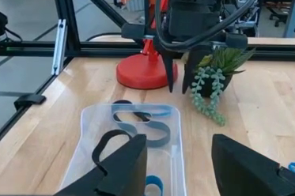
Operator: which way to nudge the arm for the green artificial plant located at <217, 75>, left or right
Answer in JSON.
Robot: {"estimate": "right"}
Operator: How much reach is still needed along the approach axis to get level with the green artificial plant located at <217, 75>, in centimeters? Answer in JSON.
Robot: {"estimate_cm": 37.1}
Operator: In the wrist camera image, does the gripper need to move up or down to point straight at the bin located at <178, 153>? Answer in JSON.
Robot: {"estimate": "down"}
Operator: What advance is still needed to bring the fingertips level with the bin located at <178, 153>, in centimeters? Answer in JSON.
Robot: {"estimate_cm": 24.8}
